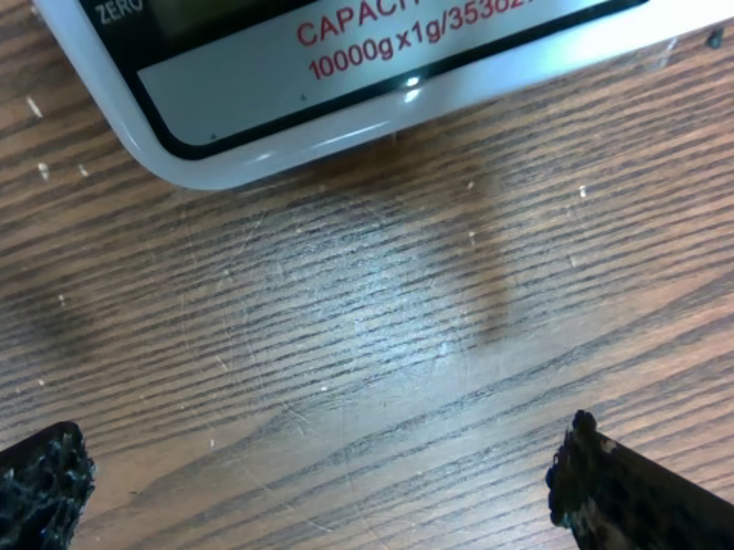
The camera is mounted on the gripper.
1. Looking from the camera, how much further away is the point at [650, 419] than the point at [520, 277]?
2.8 centimetres
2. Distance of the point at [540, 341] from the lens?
11.6 centimetres
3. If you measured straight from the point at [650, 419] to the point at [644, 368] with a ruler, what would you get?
1.9 centimetres
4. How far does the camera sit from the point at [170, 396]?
11.2 centimetres
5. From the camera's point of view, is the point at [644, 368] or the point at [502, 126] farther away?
the point at [644, 368]
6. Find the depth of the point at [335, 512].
14.1 centimetres
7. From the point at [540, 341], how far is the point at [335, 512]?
7.6 centimetres
